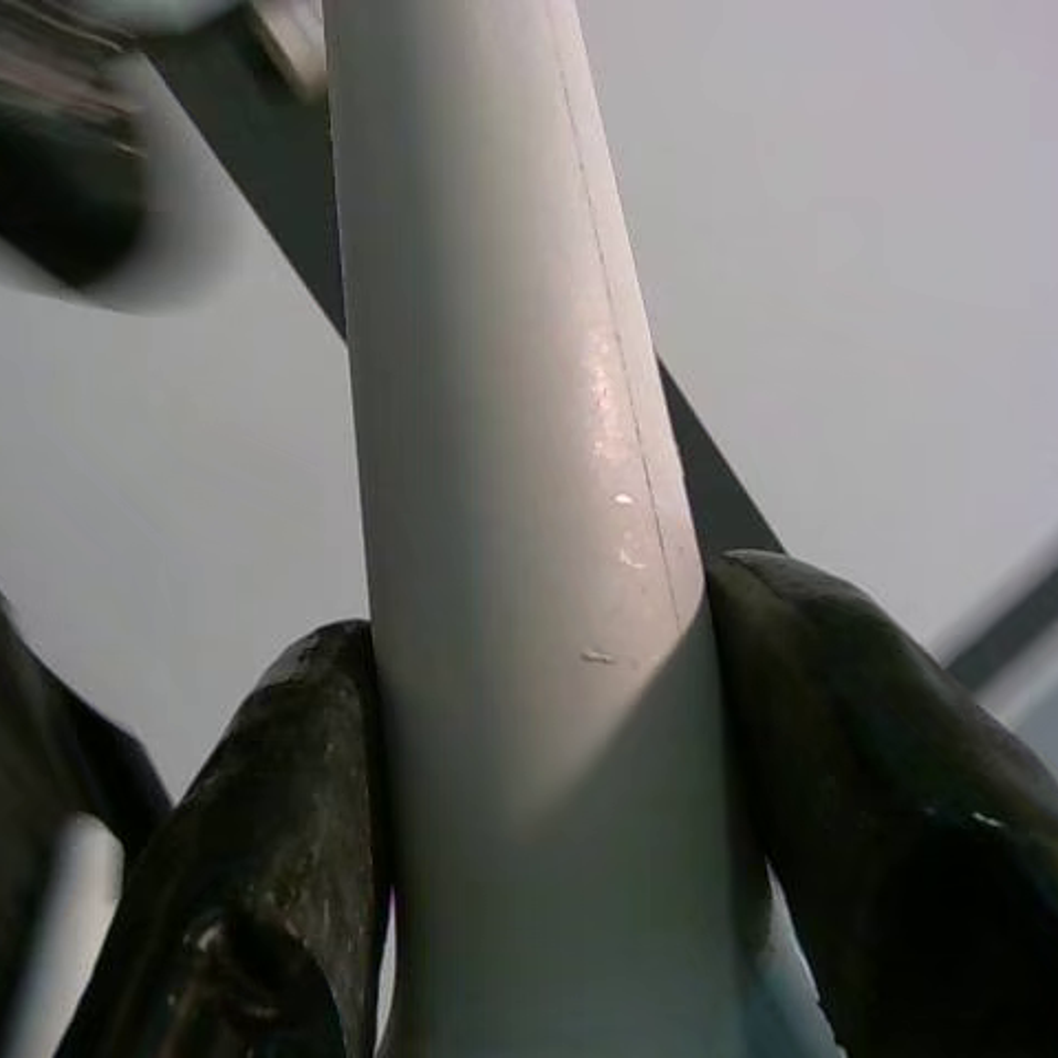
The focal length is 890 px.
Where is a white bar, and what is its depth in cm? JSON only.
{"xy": [545, 655], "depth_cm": 7.9}
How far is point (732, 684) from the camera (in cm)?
8.2
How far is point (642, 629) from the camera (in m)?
0.081
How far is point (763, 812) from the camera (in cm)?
7.6
